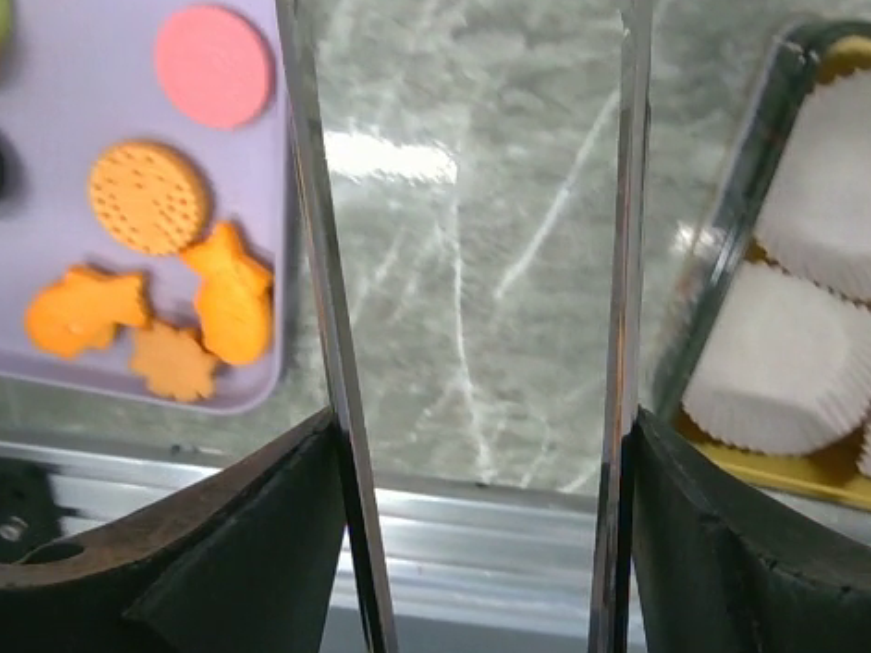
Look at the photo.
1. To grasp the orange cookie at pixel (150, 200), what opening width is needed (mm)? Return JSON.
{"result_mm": 47}
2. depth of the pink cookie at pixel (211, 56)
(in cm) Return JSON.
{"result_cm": 27.3}
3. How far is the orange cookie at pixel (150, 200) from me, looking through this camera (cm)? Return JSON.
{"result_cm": 29.5}
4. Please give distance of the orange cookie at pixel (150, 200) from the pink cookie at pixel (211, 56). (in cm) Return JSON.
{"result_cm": 6.5}
